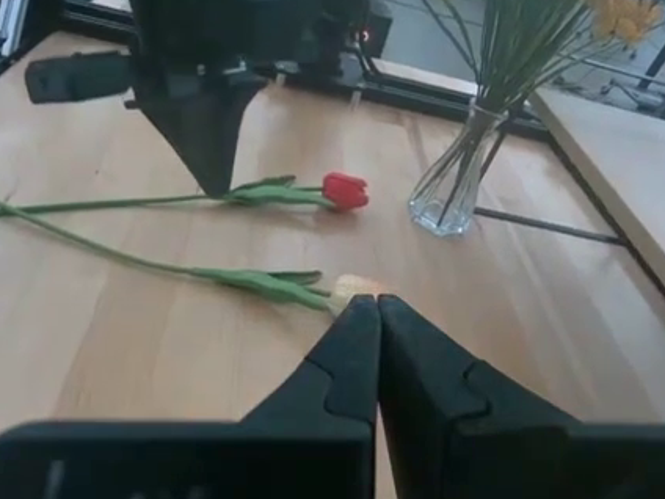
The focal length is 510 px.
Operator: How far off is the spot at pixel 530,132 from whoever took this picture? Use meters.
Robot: 0.765 m
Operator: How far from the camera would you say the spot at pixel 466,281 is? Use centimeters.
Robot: 46.1 cm
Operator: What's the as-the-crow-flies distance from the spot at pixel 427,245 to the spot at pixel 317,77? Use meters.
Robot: 0.320 m
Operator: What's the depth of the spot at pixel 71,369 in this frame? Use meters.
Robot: 0.294 m
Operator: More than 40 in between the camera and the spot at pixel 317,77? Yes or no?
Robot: No
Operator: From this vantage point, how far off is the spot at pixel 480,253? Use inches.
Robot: 19.7 in
